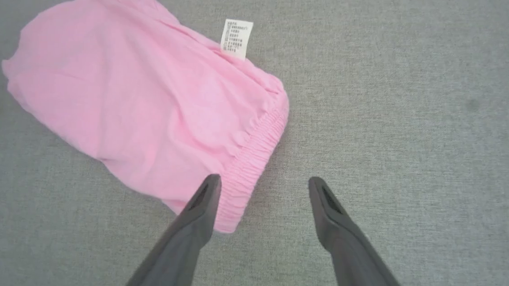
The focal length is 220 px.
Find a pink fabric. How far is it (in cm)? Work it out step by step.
Position in the image: (168, 108)
Opposite edges: (105, 165), (192, 30)
Size in pixels = sqrt((192 - 105)^2 + (165 - 30)^2) = 161 px
Actual size: about 13.6 cm
Depth = focal length * actual size / size in pixels = 220 * 13.6 / 161 = 18.6 cm
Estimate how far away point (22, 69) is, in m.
0.21
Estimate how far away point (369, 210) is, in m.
0.16
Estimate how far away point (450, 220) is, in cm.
15.2
